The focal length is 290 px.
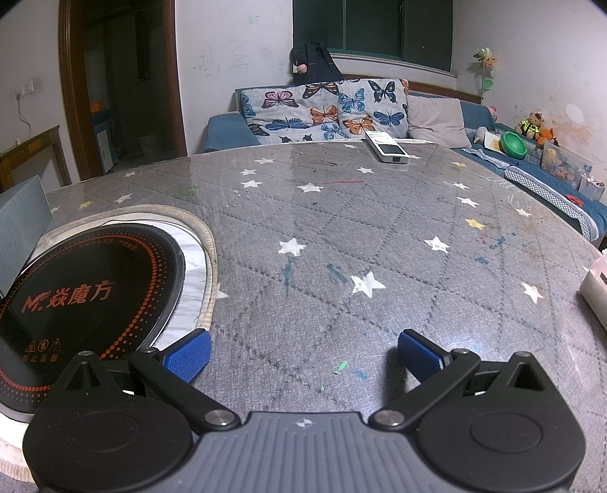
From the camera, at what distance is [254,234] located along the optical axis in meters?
0.243

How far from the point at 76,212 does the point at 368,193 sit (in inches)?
15.24

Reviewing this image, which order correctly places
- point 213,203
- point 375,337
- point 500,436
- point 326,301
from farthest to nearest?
point 213,203 > point 326,301 > point 375,337 > point 500,436

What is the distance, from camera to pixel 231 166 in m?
0.397

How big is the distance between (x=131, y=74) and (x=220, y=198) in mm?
3926

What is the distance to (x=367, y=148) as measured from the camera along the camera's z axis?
47.1 centimetres

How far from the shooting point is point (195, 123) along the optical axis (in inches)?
68.00

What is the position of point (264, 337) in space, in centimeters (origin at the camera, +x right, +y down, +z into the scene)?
(-2.2, 5.1, 15.4)

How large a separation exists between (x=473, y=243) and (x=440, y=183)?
0.487ft

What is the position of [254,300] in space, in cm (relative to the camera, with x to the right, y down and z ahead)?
(-3.1, 3.4, 17.8)

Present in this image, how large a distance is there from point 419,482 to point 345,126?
1872 millimetres

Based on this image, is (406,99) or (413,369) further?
(406,99)

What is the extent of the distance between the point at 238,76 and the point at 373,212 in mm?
1821

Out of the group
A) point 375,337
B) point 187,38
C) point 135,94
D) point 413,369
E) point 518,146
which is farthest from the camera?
point 135,94

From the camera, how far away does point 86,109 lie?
1497 mm

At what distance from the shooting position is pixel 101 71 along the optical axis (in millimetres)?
2496

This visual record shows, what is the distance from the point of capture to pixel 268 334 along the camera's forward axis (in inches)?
6.14

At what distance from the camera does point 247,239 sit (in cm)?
23.6

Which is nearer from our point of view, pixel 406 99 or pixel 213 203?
pixel 213 203

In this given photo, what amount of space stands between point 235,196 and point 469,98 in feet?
10.245

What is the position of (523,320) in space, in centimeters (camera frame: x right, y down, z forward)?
(15.5, 5.0, 15.4)

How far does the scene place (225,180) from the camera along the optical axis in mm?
350

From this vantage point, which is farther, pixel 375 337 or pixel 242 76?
pixel 242 76
